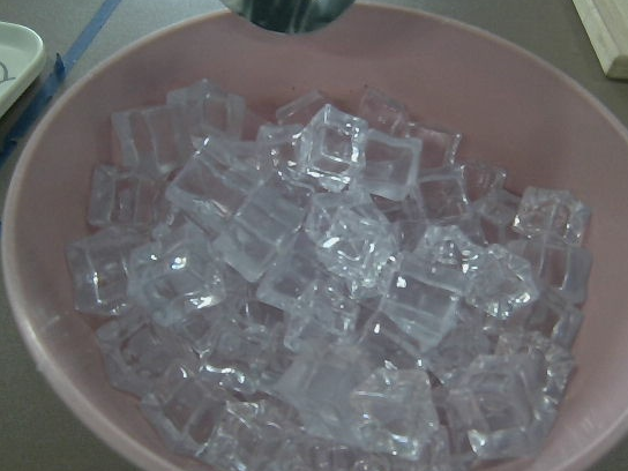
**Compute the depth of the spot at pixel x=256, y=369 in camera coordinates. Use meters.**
0.170 m

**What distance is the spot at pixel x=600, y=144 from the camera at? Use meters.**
0.197 m

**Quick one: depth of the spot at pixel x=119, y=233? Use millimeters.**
187 mm

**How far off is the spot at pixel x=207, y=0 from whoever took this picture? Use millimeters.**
405 mm

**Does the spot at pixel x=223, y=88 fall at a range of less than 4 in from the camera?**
no

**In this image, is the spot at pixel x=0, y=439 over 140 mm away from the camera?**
yes

